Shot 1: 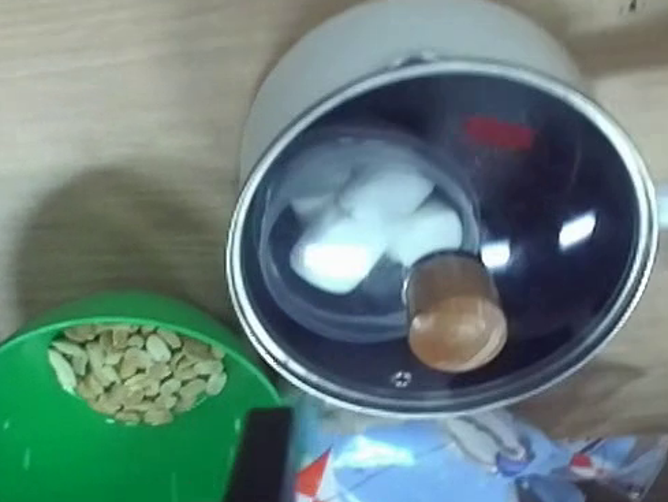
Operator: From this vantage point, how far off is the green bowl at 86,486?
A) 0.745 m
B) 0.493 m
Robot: B
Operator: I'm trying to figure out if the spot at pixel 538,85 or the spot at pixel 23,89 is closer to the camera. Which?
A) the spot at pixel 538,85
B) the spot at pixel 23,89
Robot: A
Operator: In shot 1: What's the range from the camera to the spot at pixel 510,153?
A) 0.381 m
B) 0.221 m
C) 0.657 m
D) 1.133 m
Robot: A
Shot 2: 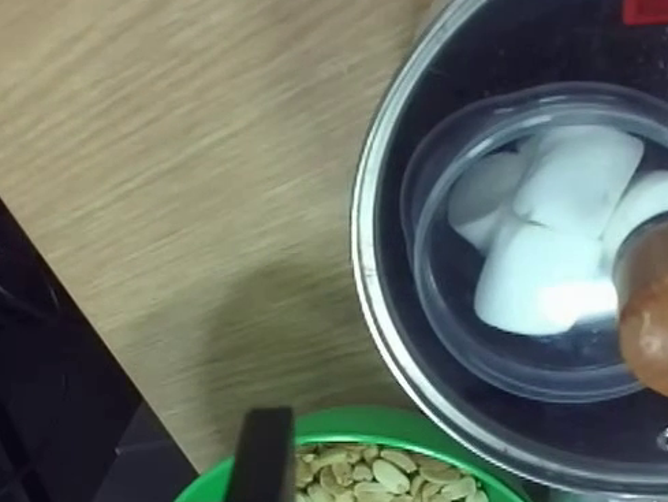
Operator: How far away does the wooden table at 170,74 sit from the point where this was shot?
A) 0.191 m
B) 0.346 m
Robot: B
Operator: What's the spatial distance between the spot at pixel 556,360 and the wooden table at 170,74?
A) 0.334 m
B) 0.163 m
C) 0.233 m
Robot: B
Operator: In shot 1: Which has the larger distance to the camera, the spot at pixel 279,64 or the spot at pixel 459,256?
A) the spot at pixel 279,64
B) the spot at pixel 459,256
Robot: A
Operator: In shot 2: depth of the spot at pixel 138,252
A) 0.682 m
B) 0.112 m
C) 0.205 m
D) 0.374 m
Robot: D
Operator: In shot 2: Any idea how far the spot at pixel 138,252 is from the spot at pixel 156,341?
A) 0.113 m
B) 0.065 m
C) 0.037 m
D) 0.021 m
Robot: C
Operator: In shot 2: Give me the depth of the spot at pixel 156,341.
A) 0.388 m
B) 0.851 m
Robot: A
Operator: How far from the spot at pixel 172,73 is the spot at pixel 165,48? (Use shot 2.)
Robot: 0.008 m
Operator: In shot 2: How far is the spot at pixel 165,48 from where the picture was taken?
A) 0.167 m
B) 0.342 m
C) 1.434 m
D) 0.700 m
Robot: B
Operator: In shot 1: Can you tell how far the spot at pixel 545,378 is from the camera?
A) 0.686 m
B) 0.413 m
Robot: B
